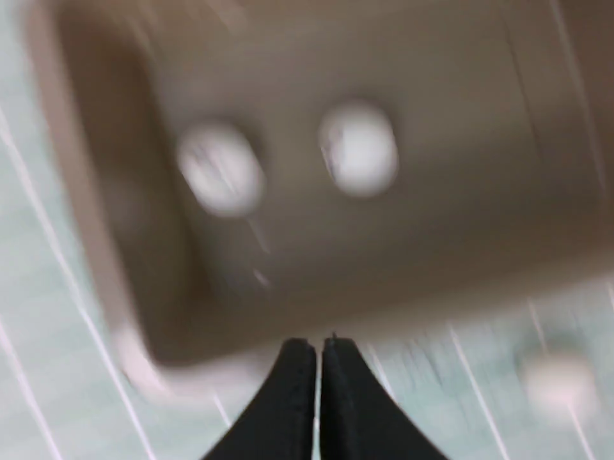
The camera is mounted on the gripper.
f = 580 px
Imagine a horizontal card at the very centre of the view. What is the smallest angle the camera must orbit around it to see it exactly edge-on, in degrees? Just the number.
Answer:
87
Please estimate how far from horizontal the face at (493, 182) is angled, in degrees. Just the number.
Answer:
1
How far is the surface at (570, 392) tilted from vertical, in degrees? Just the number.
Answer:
85
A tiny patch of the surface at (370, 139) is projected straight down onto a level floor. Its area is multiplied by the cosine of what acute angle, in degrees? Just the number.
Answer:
37
